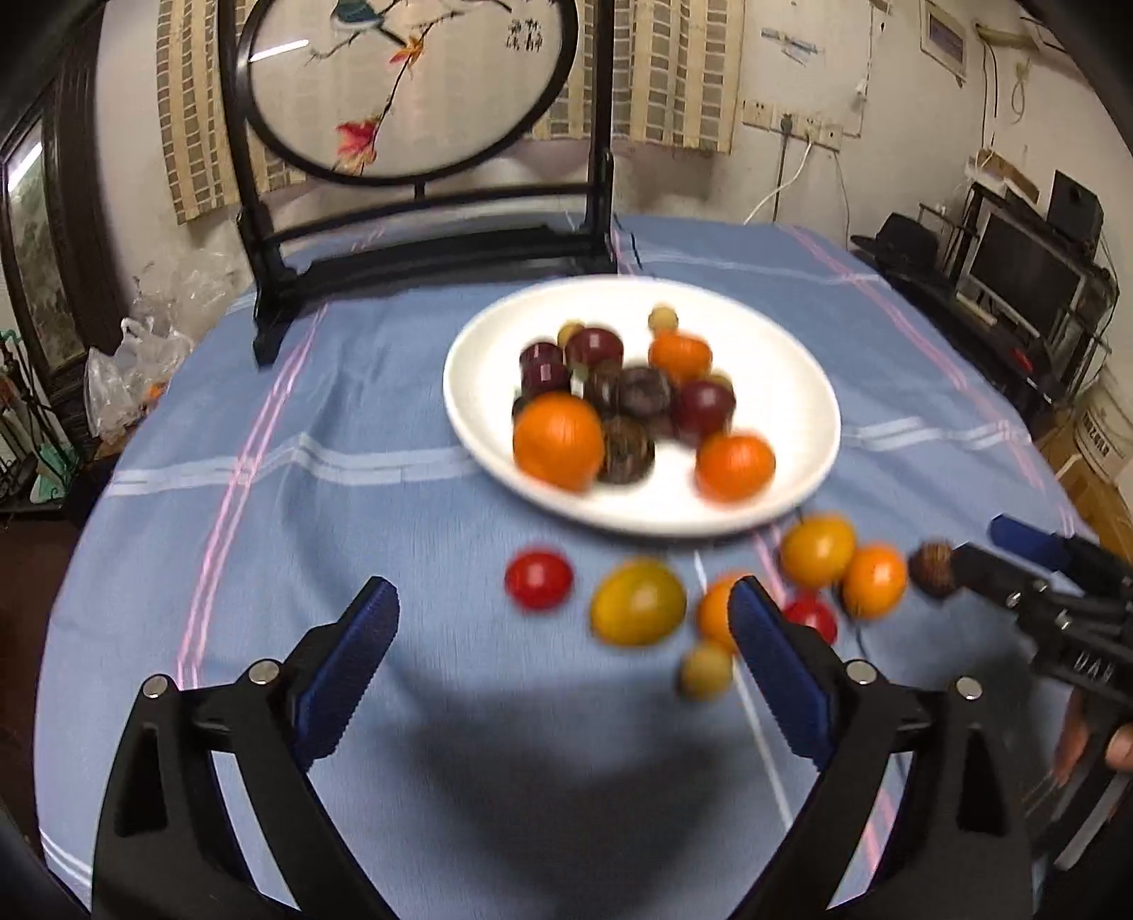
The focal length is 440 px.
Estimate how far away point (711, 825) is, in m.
0.120
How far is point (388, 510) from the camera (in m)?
0.223
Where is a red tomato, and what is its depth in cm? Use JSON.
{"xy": [538, 579], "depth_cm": 17.7}
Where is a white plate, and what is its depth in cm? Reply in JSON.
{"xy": [792, 368], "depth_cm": 27.9}
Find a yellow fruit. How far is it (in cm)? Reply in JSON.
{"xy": [636, 601], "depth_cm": 16.2}
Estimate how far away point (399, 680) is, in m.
0.161
